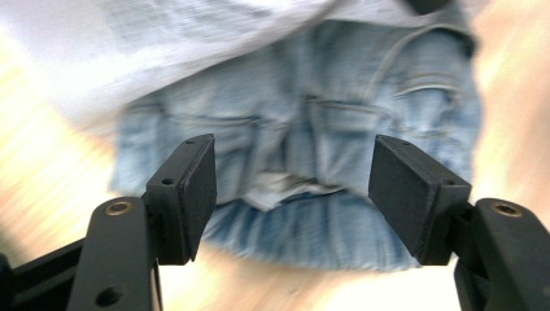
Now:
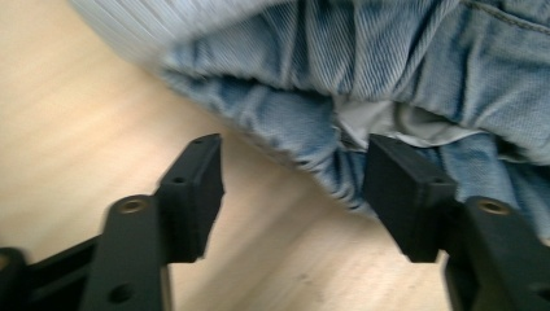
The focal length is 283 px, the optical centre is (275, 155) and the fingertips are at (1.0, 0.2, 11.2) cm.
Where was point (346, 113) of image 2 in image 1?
[300, 166]
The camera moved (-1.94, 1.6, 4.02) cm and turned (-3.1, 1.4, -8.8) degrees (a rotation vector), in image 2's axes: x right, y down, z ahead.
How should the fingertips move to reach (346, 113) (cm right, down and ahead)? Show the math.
Same point in image 1: (300, 166)
Lens distortion: small
Without the rotation = (300, 166) rotated by (3.1, -1.4, 8.8) degrees = (292, 154)
Disparity in x = 292 − 346 = -54 px
Pixels from centre = 292 − 275 = 17 px
Depth = (focal length × move right − pixels from centre × move ahead) ÷ disparity = (283 × (-1.94) − 17 × 4.02) ÷ (-54) = (-549.02 − 68.34) ÷ (-54) = -617.36 ÷ (-54) = 11.4 cm
Right of the camera = (x − centre x) × depth ÷ focal length = (346 − 275) × 11.4 ÷ 283 = 2.9 cm
Down from the camera = (y − centre y) × depth ÷ focal length = (113 − 155) × 11.4 ÷ 283 = -1.7 cm
Offset = (right, down, depth) − fingertips = (2.9, -1.7, 11.4) − (1.0, 0.2, 11.2) = (1.9, -1.9, 0.2) cm
Between the fingers? maybe
